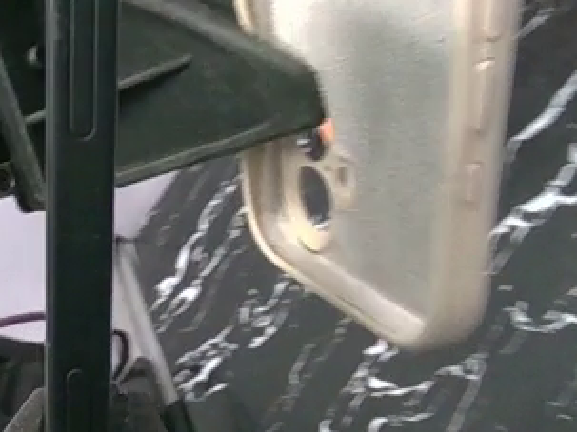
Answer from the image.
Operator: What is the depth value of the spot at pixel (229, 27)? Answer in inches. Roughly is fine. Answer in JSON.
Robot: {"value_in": 8}
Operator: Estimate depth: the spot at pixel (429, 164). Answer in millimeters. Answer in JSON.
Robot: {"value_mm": 153}
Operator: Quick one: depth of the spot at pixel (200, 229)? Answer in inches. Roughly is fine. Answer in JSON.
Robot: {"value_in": 27}
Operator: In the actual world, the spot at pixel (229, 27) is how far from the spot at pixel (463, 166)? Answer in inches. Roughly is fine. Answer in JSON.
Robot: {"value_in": 3}
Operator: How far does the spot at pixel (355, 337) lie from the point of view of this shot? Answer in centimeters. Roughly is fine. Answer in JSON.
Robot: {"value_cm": 48}
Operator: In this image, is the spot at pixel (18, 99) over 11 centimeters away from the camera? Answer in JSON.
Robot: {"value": true}
